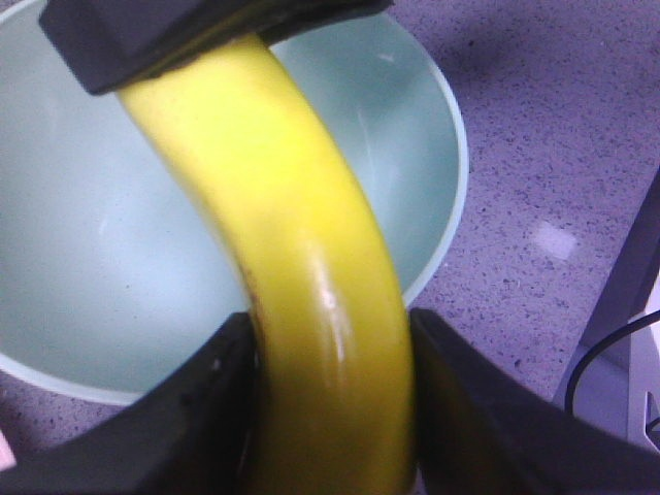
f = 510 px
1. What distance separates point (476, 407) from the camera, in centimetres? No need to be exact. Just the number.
8
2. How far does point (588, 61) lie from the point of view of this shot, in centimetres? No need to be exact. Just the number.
38
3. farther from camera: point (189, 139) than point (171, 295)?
no
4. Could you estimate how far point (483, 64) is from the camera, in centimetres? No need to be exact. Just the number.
36
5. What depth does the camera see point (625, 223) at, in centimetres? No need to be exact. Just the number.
30
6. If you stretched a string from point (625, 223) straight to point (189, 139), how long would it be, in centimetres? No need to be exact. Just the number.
29
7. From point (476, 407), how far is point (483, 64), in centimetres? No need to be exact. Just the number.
33
